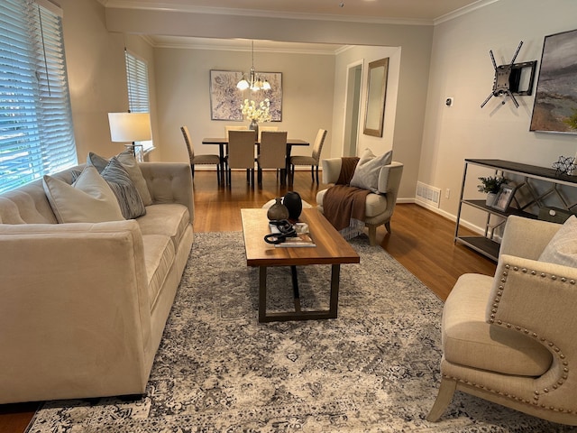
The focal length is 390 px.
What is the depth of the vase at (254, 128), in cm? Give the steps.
Edge pixels: (255, 119), (255, 139)
Actual size ~ 35.2 cm
Size in the image = 139 - 119 = 20 px
Depth = focal length * actual size / size in the image = 390 * 35.2 / 20 = 686.4 cm
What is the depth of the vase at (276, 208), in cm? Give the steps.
Edge pixels: (278, 197), (278, 221)
Actual size ~ 16.2 cm
Size in the image = 221 - 197 = 24 px
Depth = focal length * actual size / size in the image = 390 * 16.2 / 24 = 263.2 cm
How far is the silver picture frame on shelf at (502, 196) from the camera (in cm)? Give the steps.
Edge pixels: (509, 185), (499, 210)
Actual size ~ 23.9 cm
Size in the image = sqrt((509 - 499)**2 + (210 - 185)**2) = 27 px
Depth = focal length * actual size / size in the image = 390 * 23.9 / 27 = 345.2 cm
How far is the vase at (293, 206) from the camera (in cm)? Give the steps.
Edge pixels: (286, 192), (298, 220)
Actual size ~ 21.5 cm
Size in the image = sqrt((298 - 286)**2 + (220 - 192)**2) = 30 px
Depth = focal length * actual size / size in the image = 390 * 21.5 / 30 = 279.5 cm
